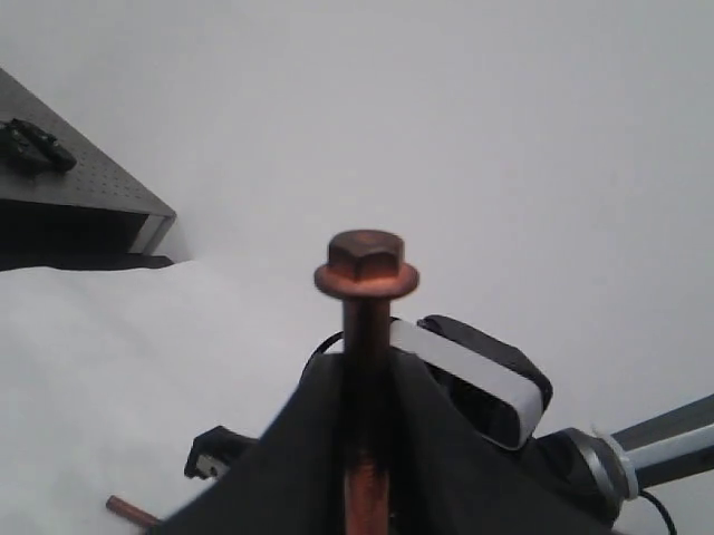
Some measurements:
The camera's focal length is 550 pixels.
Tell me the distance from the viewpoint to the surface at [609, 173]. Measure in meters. ~0.720 m
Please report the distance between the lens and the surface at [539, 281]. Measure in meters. ~0.742 m
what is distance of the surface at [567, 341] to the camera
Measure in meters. ~0.733 m
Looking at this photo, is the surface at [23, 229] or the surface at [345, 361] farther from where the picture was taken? The surface at [23, 229]
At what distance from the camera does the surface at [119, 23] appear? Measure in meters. ~0.906 m
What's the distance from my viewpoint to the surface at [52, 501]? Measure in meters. ~0.378 m
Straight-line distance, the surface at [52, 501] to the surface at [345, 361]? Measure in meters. ~0.375 m
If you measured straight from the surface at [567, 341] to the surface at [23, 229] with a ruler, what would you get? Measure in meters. ~0.681 m
